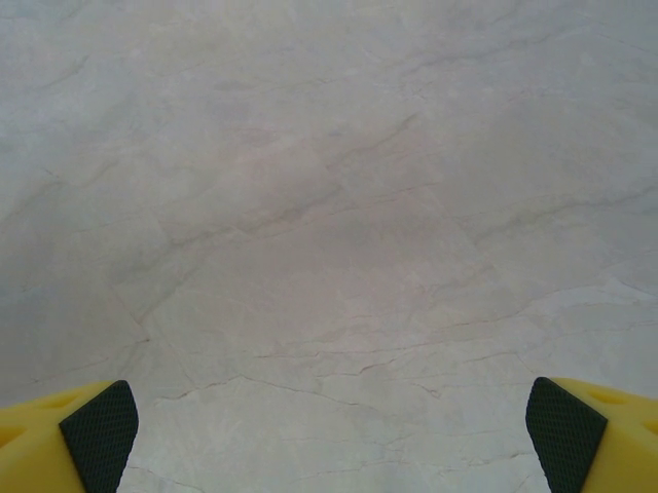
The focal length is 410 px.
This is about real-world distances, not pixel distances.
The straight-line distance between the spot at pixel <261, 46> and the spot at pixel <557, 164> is 29.9 cm.
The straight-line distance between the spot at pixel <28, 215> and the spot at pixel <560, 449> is 44.3 cm.
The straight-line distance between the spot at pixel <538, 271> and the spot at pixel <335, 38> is 28.8 cm.
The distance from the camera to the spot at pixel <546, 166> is 33.1 cm.
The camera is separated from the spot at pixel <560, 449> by 8.1 cm.
